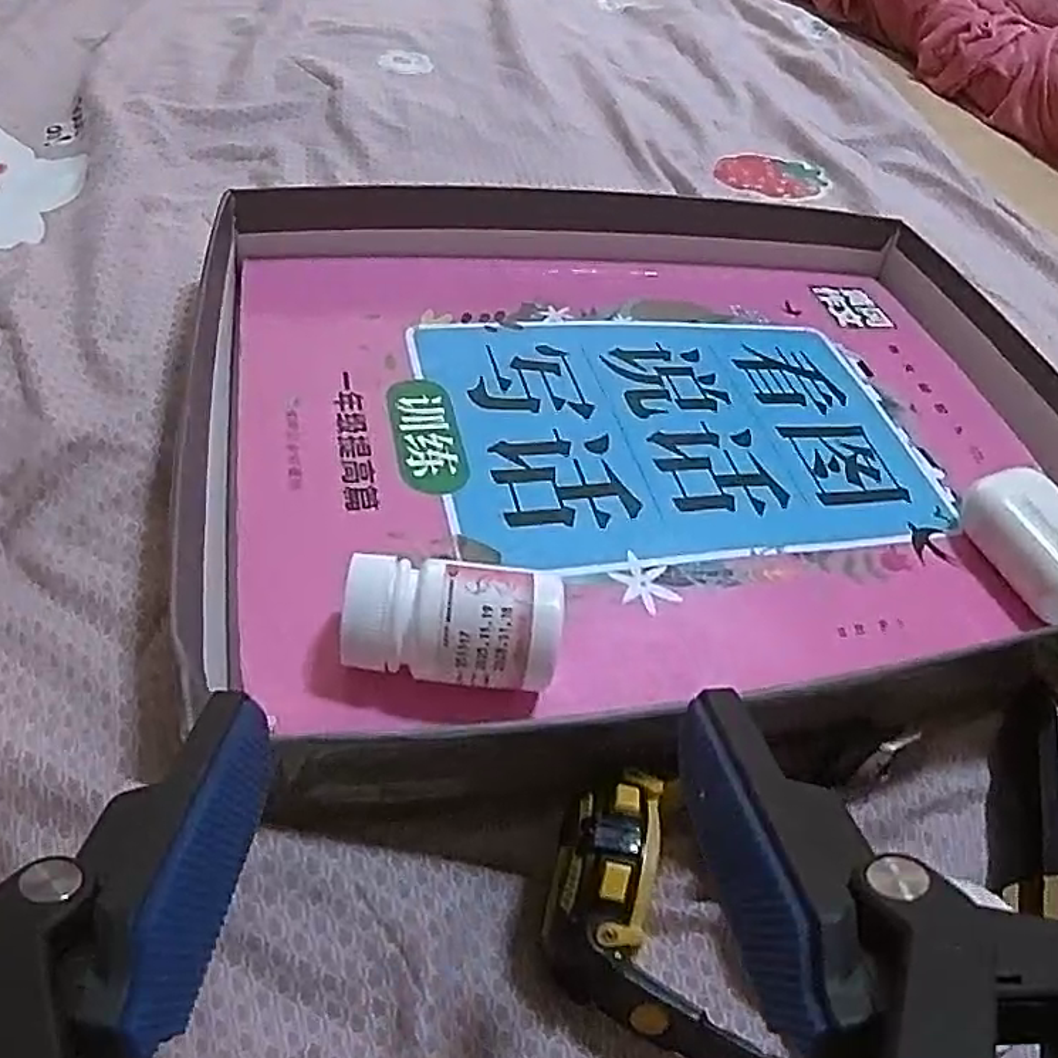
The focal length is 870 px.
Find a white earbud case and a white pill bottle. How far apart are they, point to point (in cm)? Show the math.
White earbud case: pixel (1045, 544), depth ≈ 22.4 cm
White pill bottle: pixel (452, 615), depth ≈ 17.8 cm
Gap in the image plane ≈ 17.7 cm
Depth gap = 22.4 - 17.8 = 4.6 cm
Distance = √(gap in the image plane² + depth gap²) = √(17.7² + 4.6²) = 18.3 cm
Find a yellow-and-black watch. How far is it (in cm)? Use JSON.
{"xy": [612, 861], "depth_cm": 14.8}
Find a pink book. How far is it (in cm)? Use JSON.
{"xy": [350, 371], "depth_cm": 27.5}
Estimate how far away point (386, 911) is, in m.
0.15
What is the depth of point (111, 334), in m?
0.27
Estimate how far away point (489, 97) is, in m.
0.47
